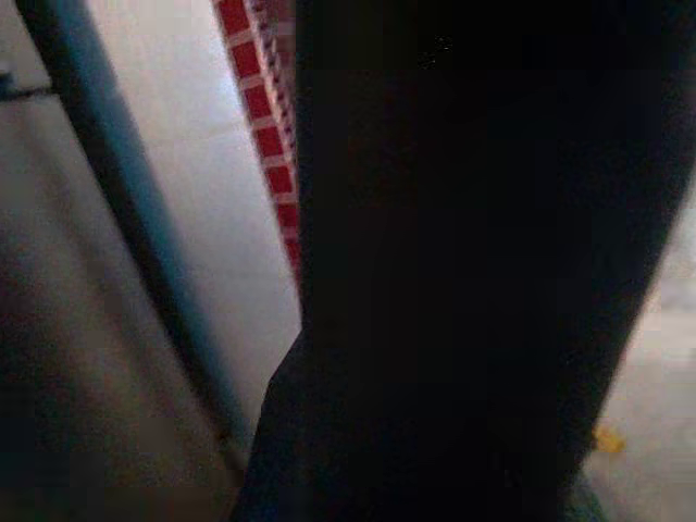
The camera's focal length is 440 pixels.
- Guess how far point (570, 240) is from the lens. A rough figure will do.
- Approximately 6 cm.
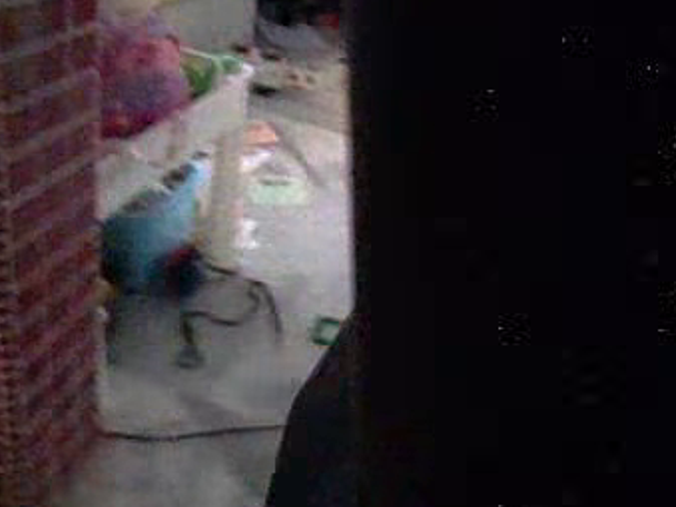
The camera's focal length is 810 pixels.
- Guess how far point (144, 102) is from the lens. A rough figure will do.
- Approximately 103 cm.
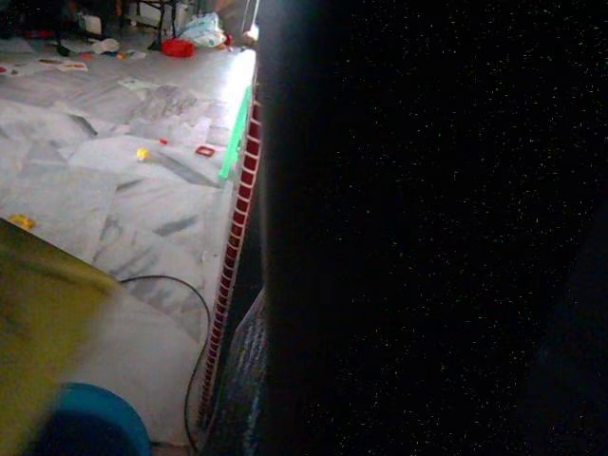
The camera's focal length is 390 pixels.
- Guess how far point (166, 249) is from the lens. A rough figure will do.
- Approximately 112 cm.
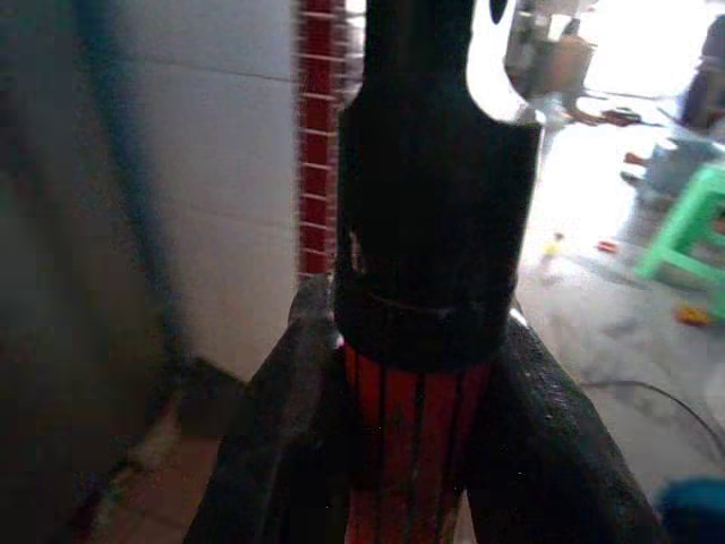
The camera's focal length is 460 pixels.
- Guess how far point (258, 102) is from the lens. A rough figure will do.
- Approximately 65 cm.
